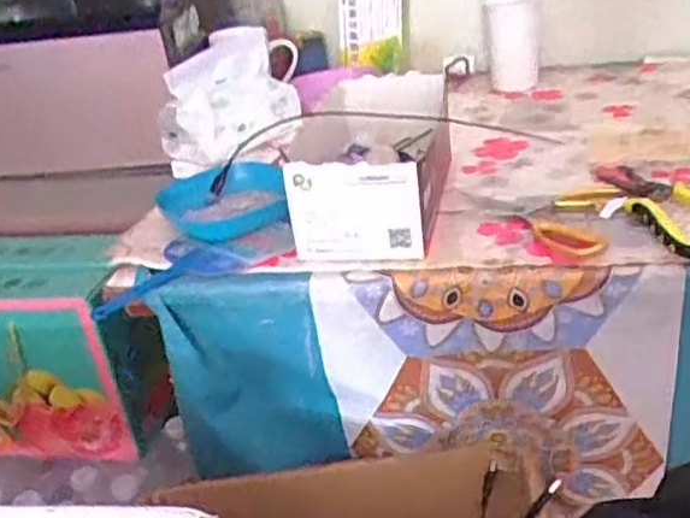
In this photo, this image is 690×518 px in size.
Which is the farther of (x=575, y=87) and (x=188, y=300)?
(x=575, y=87)

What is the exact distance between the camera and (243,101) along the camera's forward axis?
2.895ft

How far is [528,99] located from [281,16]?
0.391 m

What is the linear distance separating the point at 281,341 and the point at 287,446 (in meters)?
0.147

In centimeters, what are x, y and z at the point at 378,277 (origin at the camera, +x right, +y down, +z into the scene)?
(2.9, 1.6, 67.2)

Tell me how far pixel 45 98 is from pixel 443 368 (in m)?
0.541

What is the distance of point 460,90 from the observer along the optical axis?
1086mm

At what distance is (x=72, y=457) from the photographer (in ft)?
3.177

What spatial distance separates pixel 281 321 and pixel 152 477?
1.284 feet

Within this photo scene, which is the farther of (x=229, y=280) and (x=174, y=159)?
(x=174, y=159)

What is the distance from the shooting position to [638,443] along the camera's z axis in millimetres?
732

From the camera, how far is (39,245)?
0.974 meters

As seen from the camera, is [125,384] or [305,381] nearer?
[305,381]

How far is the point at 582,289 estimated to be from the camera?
2.141 ft

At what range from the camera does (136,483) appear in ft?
3.143

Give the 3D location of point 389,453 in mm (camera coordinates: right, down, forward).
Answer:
(46, 200, 793)

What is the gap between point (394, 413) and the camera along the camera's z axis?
0.754 meters

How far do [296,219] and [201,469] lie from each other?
0.325 metres

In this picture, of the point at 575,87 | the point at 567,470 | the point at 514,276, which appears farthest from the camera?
the point at 575,87

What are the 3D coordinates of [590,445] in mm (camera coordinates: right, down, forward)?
(237, 179, 737)

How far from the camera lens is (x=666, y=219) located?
679 millimetres

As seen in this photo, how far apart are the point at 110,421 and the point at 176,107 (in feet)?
1.231

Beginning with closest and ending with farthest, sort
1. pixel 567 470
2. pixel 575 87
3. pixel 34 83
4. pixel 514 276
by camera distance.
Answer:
pixel 514 276, pixel 567 470, pixel 34 83, pixel 575 87
